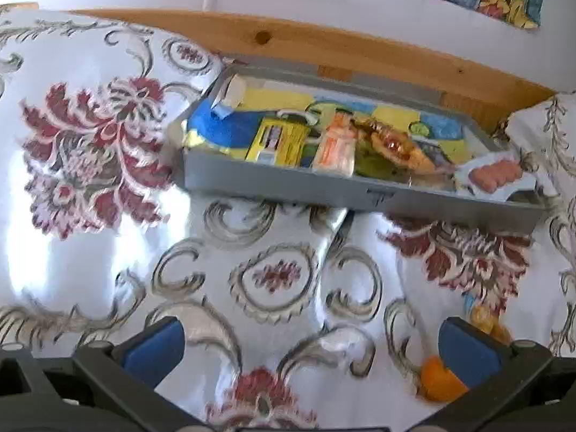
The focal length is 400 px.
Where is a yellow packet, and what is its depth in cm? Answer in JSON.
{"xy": [280, 140], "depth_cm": 39.7}
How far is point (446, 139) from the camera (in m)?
0.530
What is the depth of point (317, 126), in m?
0.473
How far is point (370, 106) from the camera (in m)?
0.536
